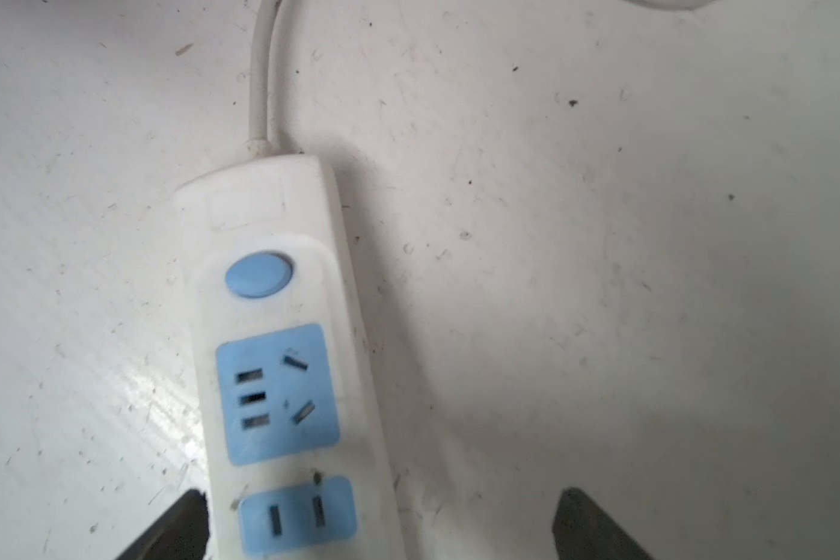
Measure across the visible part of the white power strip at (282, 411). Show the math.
Real size ≈ 5.3 cm
Edges: (203, 426), (375, 394)
Size in pixels = sqrt((375 - 203)^2 + (426 - 394)^2) = 175 px
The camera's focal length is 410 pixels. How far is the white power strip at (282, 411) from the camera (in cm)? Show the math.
Depth = focal length * real size / size in pixels = 410 * 5.3 / 175 = 12.4 cm
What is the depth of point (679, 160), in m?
0.150
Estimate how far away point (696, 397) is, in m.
0.140
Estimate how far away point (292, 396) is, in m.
0.121
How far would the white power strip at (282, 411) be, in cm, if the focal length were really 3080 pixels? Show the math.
Depth = focal length * real size / size in pixels = 3080 * 5.3 / 175 = 93.3 cm
